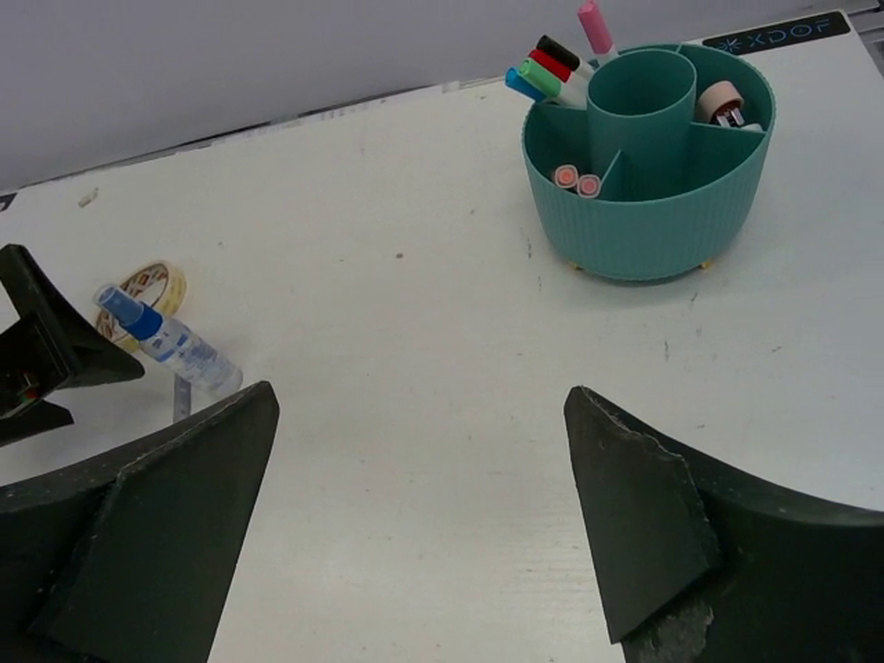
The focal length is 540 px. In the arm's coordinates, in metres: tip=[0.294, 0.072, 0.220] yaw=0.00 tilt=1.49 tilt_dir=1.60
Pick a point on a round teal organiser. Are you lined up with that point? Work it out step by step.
Round teal organiser: pixel (680, 176)
Spot straight below the gripper: (538, 561)
Offset right in the picture ≈ 0.121 m
Offset up in the picture ≈ 0.208 m
Picture right, in the arm's axes = (cos(yaw), sin(yaw)) = (cos(0.00), sin(0.00)) = (1.000, 0.000)
Picture up, in the arm's axes = (-sin(yaw), cos(yaw)) = (0.000, 1.000)
Move = offset right × picture right + offset up × picture up = 0.121 × (1.000, 0.000) + 0.208 × (0.000, 1.000) = (0.121, 0.208) m
Goal = tip + move = (0.294, 0.072) + (0.121, 0.208) = (0.415, 0.280) m
Distance to move = √(0.121² + 0.208²) = 0.241 m
Lined up (within 0.02 m)? 0.241 ≥ 0.02, so no
